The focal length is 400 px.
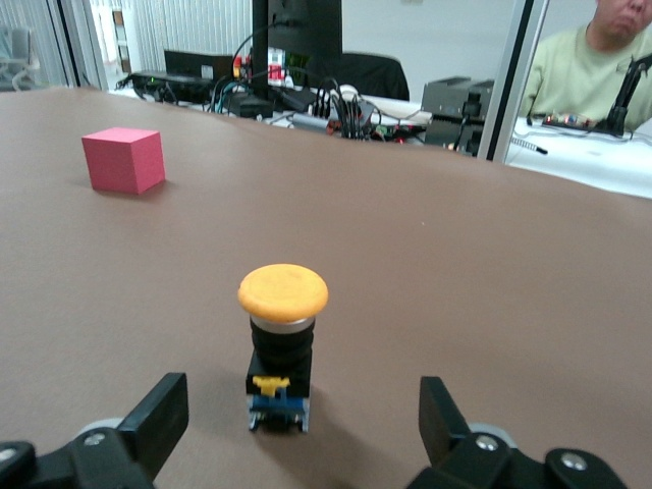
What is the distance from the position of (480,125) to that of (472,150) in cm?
4.4

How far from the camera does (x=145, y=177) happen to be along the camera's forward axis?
0.450m

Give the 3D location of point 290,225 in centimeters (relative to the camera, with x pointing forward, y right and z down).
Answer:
(39.8, -3.9, -2.3)

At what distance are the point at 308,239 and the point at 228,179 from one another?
19.3 centimetres

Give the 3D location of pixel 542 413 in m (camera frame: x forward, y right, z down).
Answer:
(0.211, 0.115, 0.088)

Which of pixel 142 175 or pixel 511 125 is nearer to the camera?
pixel 142 175

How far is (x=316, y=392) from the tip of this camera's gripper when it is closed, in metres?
0.052

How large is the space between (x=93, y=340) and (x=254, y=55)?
1.040 meters

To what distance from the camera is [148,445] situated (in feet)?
0.387

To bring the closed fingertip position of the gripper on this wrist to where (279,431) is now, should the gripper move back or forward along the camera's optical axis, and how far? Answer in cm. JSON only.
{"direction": "forward", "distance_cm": 2.7}

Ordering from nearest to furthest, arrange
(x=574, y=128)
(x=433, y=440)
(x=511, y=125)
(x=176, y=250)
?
(x=433, y=440) → (x=176, y=250) → (x=511, y=125) → (x=574, y=128)

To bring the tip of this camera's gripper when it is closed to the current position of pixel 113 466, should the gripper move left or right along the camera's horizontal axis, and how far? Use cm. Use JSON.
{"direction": "left", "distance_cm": 3.9}

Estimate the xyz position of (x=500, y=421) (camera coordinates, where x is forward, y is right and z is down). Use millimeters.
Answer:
(204, 89, 90)

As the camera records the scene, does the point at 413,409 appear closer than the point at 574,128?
Yes

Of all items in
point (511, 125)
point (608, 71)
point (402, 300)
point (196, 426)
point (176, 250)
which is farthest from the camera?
point (608, 71)

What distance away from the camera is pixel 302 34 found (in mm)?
1005

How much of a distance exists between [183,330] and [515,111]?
0.551m

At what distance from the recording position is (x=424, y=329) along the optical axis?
266mm

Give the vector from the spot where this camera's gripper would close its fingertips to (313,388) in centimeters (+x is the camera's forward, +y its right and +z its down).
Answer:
(5.2, 0.2, 1.4)

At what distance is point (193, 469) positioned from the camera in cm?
17.2

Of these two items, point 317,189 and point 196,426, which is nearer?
point 196,426

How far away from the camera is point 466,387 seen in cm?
22.3

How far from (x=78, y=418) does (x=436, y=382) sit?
17.1cm

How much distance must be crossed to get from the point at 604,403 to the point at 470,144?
0.581m

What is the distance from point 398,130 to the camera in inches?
32.06

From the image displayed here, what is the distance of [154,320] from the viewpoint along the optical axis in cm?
25.8

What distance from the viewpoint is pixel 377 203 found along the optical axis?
1.530 ft
